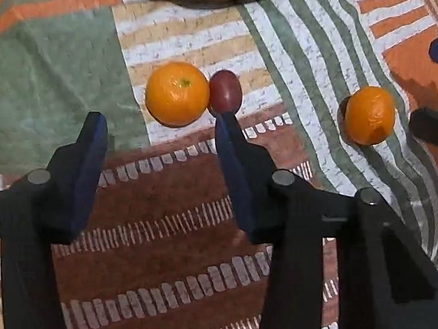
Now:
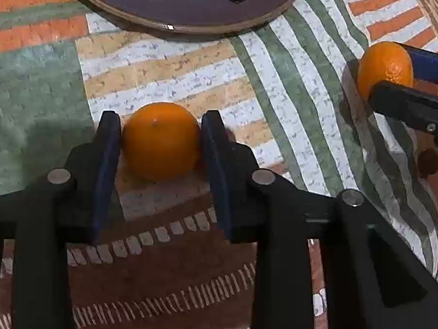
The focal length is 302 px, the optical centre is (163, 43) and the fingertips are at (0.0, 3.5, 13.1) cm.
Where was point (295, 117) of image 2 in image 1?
[291, 67]
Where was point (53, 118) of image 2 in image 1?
[94, 64]
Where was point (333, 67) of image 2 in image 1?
[324, 30]
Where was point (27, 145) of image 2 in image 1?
[71, 86]
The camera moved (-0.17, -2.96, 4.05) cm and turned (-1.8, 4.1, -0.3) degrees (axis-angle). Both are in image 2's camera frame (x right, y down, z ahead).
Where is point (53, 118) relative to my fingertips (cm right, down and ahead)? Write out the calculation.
Match in image 1: (94, 64)
Lens distortion: large, but it mostly cancels out here
Corrected for the turn = (94, 64) rotated by (1.8, -4.1, 0.3) degrees = (71, 54)
Shift in y = 54 - 118 = -64 px
Pixels from centre = 54 - 43 = 11 px
Depth = (focal length * move down - pixels from centre * move ahead) / shift = (302 * (-2.96) - 11 * 4.05) / (-64) = (-893.92 - 44.55) / (-64) = -938.47 / (-64) = 14.7 cm
Right of the camera: about -5.7 cm
Down from the camera: about 3.9 cm
From the fingertips = (right, down, depth) - fingertips = (-5.7, 3.9, 14.7) - (0.0, 3.5, 13.1) = (-5.7, 0.4, 1.6) cm
Between the fingers? no
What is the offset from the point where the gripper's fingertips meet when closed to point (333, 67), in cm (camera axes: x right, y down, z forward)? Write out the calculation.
Match in image 1: (324, 30)
Lens distortion: too large to triangulate
Depth: about 16.6 cm
Right of the camera: about 10.6 cm
Down from the camera: about 1.5 cm
From the fingertips = (right, down, depth) - fingertips = (10.6, 1.5, 16.6) - (0.0, 3.5, 13.1) = (10.6, -2.0, 3.5) cm
Between the fingers? no
